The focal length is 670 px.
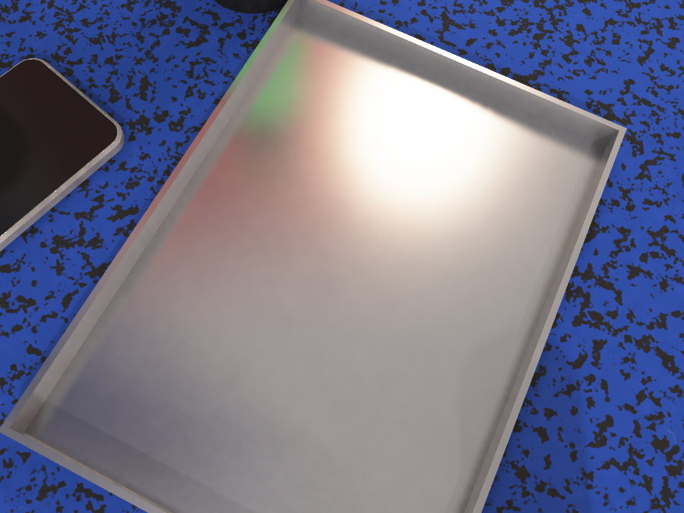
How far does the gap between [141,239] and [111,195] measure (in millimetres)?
37

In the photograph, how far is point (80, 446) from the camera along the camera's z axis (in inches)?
11.16

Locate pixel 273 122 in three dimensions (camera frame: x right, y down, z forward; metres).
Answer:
(-0.035, -0.069, 0.347)

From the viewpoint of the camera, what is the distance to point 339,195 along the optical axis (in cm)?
33.3

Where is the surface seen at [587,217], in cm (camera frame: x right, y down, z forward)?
(11.6, -1.8, 31.9)

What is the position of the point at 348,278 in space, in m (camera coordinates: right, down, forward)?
(0.003, 0.011, 0.318)

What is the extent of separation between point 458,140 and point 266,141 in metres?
0.099

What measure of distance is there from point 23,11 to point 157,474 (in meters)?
0.260

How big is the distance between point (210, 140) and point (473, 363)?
0.167 m

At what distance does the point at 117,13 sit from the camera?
37.1 centimetres

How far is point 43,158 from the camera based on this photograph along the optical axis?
1.070 ft

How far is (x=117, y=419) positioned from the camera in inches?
11.35

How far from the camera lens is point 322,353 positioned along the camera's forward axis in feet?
0.997

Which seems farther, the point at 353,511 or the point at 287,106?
the point at 287,106

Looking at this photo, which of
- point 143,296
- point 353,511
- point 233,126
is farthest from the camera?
point 233,126

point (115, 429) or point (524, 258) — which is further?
point (524, 258)

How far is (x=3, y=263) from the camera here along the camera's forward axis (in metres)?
0.314

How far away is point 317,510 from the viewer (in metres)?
0.279

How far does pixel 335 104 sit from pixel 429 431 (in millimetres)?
172

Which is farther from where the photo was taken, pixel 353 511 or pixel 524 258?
pixel 524 258

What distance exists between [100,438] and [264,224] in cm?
12.0

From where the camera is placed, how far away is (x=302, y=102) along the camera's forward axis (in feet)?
1.156

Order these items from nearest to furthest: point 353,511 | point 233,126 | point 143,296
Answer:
1. point 353,511
2. point 143,296
3. point 233,126
